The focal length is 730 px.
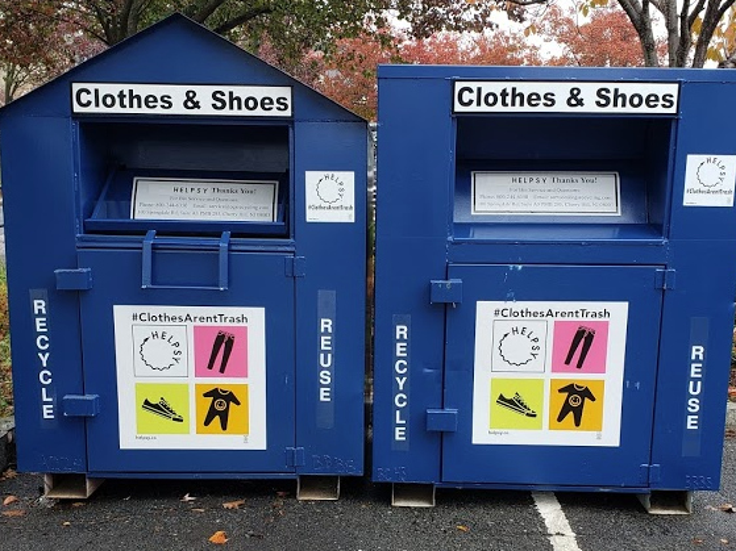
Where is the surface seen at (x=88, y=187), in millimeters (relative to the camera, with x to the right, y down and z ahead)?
(-1304, -412, 3401)

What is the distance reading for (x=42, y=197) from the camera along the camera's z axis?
10.8 ft

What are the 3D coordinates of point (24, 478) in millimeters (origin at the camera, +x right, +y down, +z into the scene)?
(-1779, 1050, 3772)

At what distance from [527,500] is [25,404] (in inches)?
95.6

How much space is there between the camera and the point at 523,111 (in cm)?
313

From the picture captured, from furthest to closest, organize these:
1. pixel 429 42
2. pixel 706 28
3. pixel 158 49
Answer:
pixel 429 42
pixel 706 28
pixel 158 49

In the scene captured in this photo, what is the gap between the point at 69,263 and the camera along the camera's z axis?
330 centimetres

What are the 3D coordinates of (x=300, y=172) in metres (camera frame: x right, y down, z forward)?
(-0.30, -0.46, 3.24)

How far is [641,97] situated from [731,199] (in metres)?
0.61

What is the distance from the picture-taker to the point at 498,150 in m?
3.59

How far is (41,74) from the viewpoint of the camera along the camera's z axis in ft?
52.8

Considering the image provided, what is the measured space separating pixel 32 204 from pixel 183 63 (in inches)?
36.8

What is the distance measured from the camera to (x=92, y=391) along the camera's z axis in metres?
3.39

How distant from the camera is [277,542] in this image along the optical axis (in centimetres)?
313

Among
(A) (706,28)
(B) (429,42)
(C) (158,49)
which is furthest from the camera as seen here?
(B) (429,42)

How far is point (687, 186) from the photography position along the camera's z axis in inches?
125

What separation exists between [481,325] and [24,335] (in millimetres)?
2095

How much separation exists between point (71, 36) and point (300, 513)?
1156 cm

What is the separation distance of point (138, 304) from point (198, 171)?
0.73m

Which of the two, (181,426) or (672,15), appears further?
(672,15)

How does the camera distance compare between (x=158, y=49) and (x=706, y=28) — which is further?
(x=706, y=28)

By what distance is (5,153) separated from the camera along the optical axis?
127 inches
